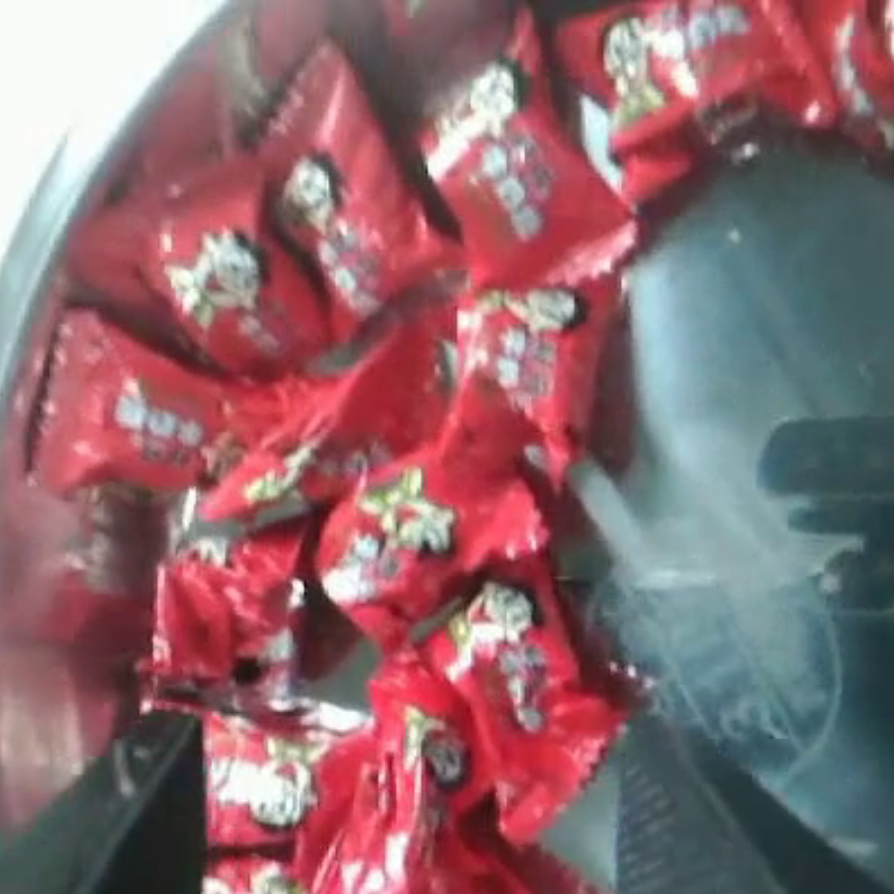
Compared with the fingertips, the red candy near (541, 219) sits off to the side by 1.9 centimetres right.
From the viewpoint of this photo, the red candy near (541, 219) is 16.6 centimetres away.
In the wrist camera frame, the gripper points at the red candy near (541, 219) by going up.
